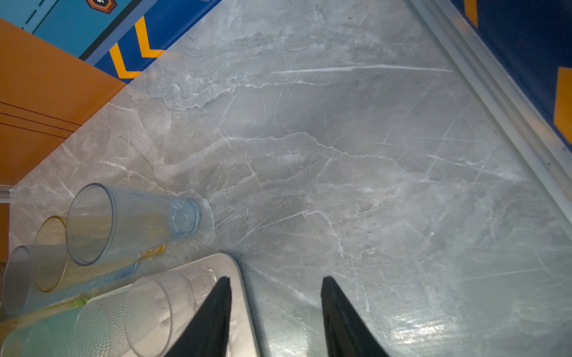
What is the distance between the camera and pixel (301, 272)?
around 10.4 in
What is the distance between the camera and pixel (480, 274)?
around 7.8 in
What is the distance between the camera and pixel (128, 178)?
around 16.7 in
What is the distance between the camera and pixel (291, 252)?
around 10.7 in
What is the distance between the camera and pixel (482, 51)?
around 8.8 in
